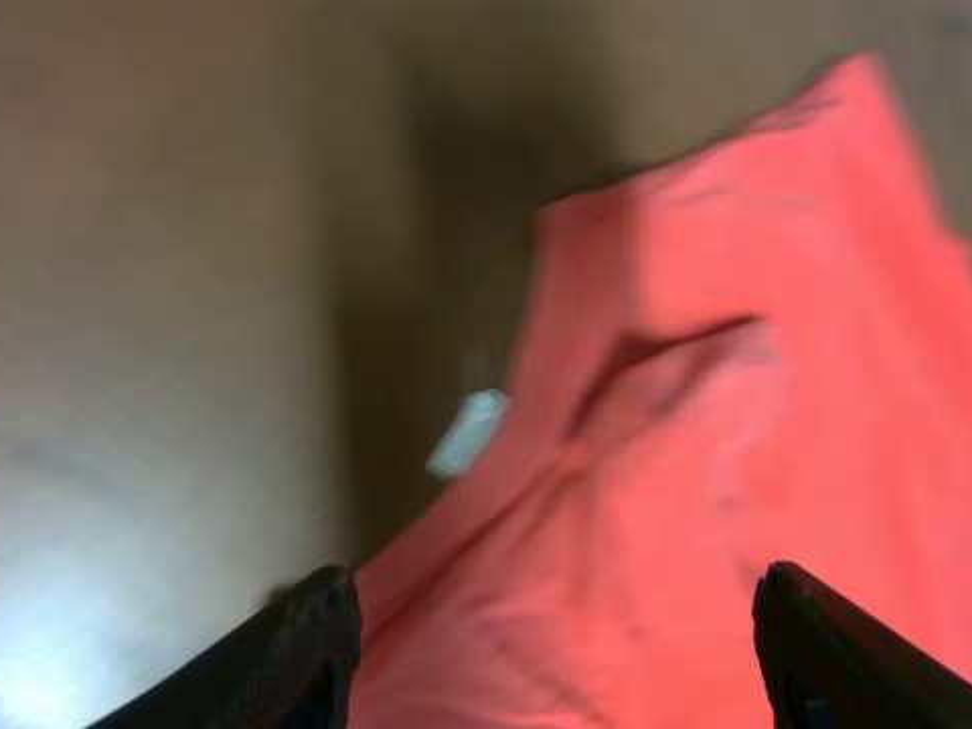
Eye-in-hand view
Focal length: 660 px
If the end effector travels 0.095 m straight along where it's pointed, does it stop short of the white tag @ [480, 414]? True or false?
True.
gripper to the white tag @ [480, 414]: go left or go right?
left
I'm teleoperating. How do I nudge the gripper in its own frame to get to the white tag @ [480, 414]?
Left by 0.030 m, down by 0.056 m, forward by 0.149 m.
